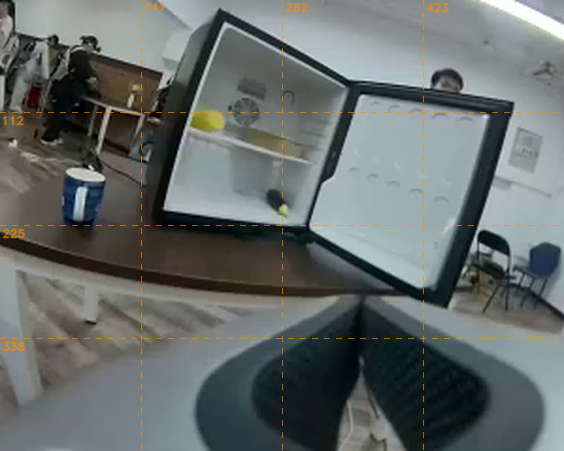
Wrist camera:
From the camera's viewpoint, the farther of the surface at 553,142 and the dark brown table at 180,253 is the surface at 553,142.
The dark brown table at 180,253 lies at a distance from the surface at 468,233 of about 578 mm.
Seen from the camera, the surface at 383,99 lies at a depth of 641 mm.
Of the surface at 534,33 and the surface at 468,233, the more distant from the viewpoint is the surface at 534,33.
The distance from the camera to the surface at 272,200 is 893 mm.
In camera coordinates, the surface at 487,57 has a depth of 2857 mm.
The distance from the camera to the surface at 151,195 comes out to 676 mm.
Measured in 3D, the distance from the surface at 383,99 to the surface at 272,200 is 452 mm.
